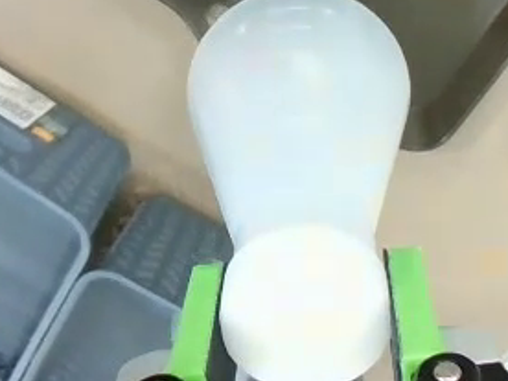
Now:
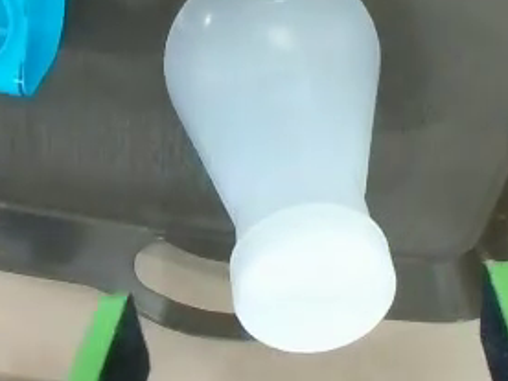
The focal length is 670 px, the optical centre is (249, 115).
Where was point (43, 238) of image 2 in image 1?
out of view
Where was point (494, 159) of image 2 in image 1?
[461, 39]
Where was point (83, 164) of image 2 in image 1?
out of view
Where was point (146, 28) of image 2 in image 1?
out of view
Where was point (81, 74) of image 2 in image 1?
out of view
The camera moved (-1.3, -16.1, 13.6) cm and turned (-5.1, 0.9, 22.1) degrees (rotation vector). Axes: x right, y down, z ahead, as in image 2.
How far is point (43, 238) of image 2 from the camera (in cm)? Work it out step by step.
Same point in image 1: out of view, so can't triangulate
Depth by eye ~ 30.0 cm
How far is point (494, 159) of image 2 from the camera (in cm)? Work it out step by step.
Same point in image 1: (461, 39)
Lens distortion: too large to triangulate
Depth by eye ~ 30.2 cm
